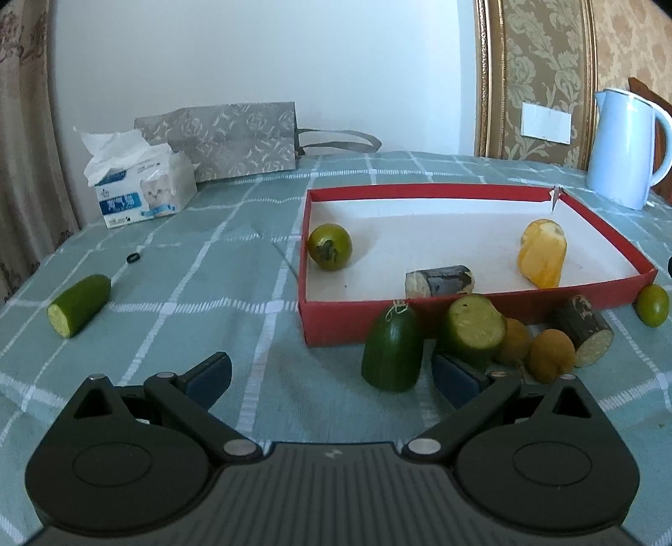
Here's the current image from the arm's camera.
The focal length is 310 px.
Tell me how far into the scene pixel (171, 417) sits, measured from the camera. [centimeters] 7.2 cm
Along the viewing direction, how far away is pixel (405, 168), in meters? 0.503 m
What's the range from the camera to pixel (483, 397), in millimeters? 79 mm
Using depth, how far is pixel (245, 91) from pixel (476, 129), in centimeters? 57.6 cm
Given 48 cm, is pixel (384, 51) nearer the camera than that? No
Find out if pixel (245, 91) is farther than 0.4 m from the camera Yes
